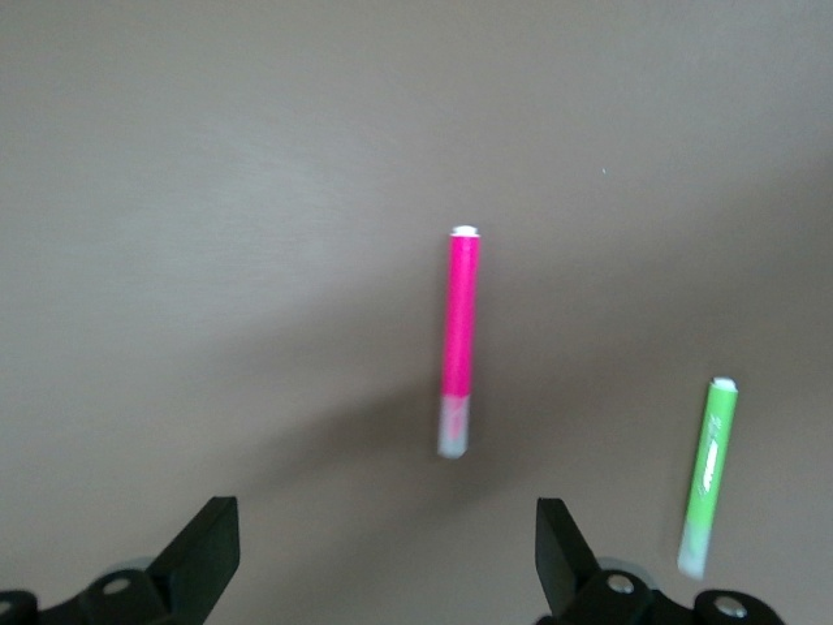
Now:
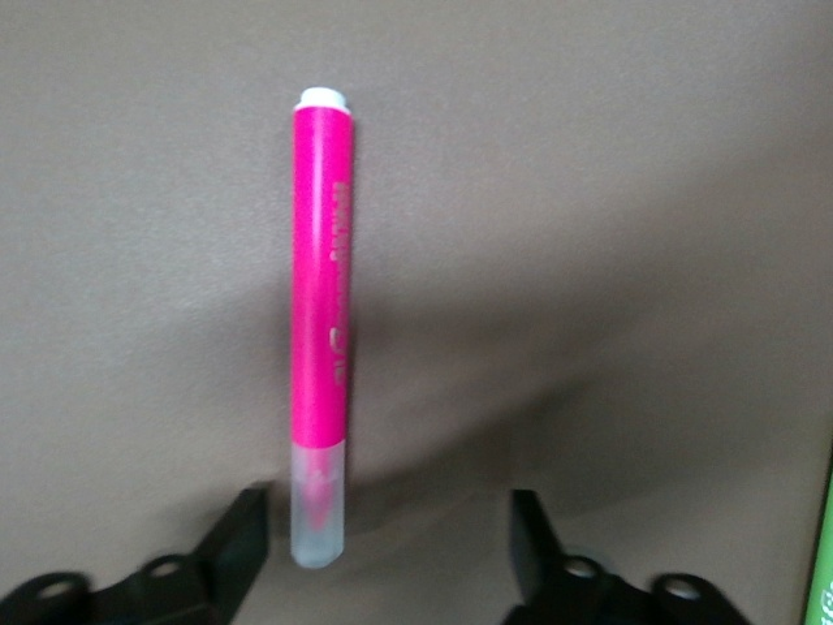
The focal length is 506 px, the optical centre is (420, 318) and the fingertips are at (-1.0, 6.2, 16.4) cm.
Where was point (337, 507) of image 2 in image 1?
[464, 429]
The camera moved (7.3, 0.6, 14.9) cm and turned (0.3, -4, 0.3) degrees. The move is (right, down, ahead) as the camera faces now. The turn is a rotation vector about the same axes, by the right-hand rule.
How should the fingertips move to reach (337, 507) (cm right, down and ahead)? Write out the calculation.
Match in image 1: (464, 429)
Lens distortion: small
Corrected for the turn = (464, 429) rotated by (-0.3, 4, -0.3) degrees = (501, 432)
Shift in x = 501 − 337 = 164 px
Pixels from centre = 501 − 420 = 81 px
Depth = (focal length × move right − pixels from centre × move ahead) ÷ shift = (506 × 7.3 − 81 × 14.9) ÷ 164 = (3693.8 − 1206.9) ÷ 164 = 2486.9 ÷ 164 = 15.2 cm
Right of the camera = (x − centre x) × depth ÷ focal length = (337 − 420) × 15.2 ÷ 506 = -2.5 cm
Down from the camera = (y − centre y) × depth ÷ focal length = (507 − 318) × 15.2 ÷ 506 = 5.7 cm
From the fingertips = (right, down, depth) − fingertips = (-2.5, 5.7, 15.2) − (-1.0, 6.2, 16.4) = (-1.5, -0.5, -1.2) cm
Would closing now pinch that exact spot? yes
